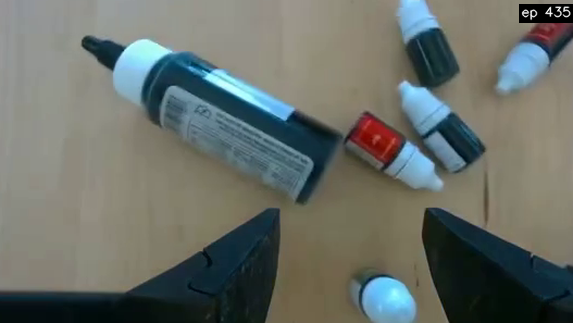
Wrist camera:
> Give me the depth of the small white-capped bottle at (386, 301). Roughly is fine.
14 cm
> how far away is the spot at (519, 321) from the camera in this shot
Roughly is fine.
6 cm
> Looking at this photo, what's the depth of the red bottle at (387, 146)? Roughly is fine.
15 cm
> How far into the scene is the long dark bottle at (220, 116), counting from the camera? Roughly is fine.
14 cm
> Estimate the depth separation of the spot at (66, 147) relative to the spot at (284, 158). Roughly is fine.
3 cm
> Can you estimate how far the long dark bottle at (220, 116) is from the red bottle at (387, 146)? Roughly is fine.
7 cm
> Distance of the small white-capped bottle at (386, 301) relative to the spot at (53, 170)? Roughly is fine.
16 cm
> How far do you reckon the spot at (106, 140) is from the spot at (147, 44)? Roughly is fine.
5 cm
